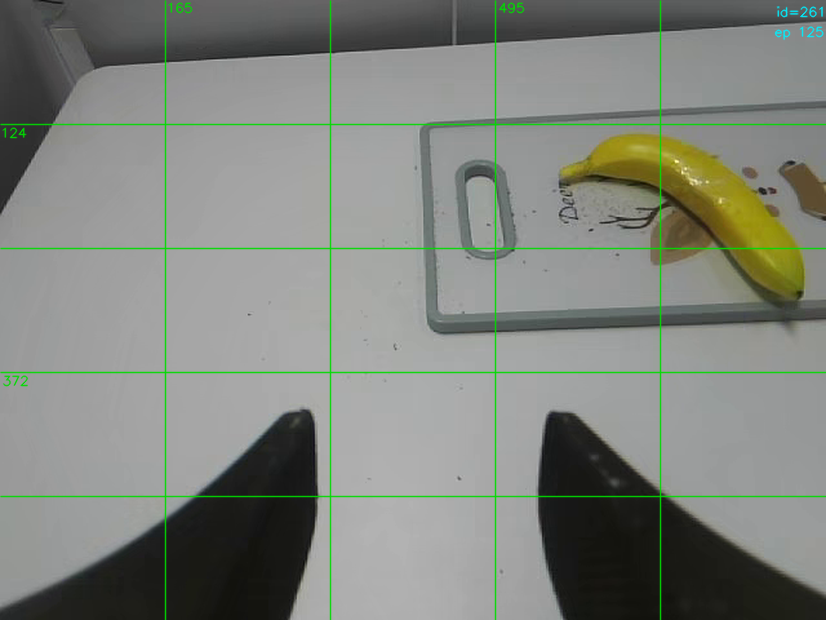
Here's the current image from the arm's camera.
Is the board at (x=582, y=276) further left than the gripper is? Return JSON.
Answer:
{"result": false}
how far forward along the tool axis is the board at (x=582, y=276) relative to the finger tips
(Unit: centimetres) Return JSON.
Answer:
{"result_cm": 30.9}
